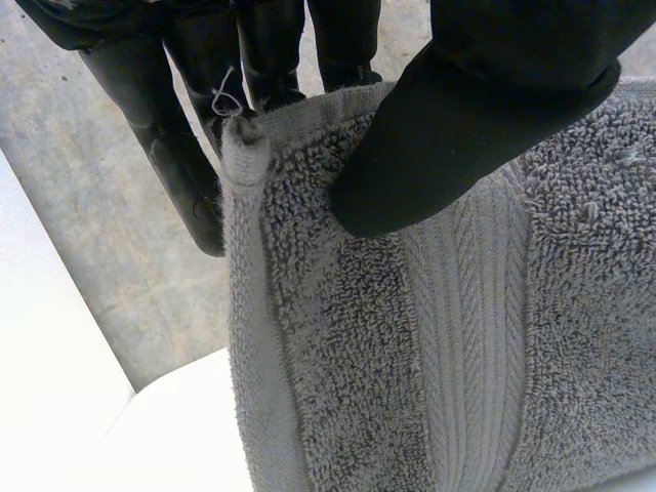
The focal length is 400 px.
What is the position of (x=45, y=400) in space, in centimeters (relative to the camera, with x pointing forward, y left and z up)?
(45.3, 32.2, -17.2)

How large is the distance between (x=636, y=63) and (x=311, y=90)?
57.0 centimetres

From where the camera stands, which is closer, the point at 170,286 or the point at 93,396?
the point at 93,396

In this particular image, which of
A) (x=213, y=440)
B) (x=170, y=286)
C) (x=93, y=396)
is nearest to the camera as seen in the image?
(x=213, y=440)

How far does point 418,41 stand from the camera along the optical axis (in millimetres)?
640

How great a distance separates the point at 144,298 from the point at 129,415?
174 mm

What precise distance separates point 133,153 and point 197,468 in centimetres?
45.6

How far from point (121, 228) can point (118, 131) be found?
14.4 cm

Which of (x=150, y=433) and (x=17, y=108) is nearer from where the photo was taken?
(x=150, y=433)

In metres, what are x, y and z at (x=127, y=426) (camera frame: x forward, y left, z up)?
(0.515, 0.260, -0.229)

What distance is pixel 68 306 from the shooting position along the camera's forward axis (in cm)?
57.1

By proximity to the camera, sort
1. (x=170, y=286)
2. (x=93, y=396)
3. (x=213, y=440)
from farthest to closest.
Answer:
(x=170, y=286), (x=93, y=396), (x=213, y=440)

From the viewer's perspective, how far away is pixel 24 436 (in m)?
0.405

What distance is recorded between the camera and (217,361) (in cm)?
61.7

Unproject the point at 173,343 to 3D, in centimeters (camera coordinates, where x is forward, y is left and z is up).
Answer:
(65.0, 25.2, -15.3)

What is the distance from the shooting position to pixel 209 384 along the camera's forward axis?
1.778 ft

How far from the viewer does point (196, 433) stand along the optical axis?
0.424 meters

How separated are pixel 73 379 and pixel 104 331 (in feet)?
0.418

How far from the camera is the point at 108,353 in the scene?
0.613m

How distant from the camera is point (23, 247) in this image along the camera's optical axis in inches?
21.32

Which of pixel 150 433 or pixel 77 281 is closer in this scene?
pixel 150 433

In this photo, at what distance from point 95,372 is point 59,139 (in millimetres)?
343

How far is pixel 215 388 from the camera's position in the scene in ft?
1.698
